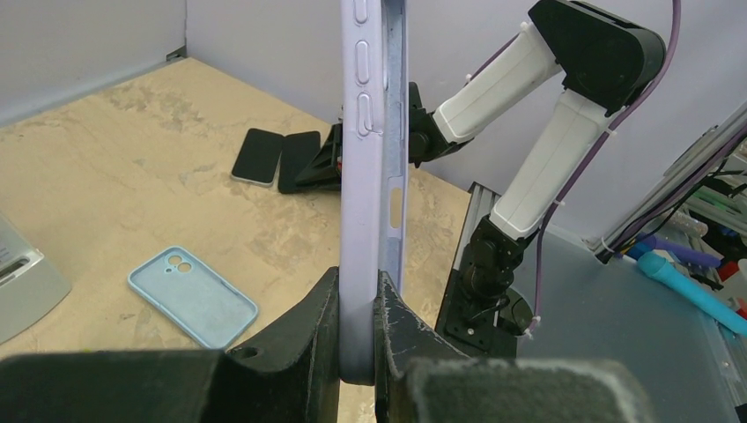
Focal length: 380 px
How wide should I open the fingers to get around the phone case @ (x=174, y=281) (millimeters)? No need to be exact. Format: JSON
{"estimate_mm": 76}

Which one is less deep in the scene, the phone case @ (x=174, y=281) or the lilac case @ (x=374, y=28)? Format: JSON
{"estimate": "lilac case"}

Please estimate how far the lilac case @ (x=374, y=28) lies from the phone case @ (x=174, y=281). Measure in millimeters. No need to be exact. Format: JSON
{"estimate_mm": 463}

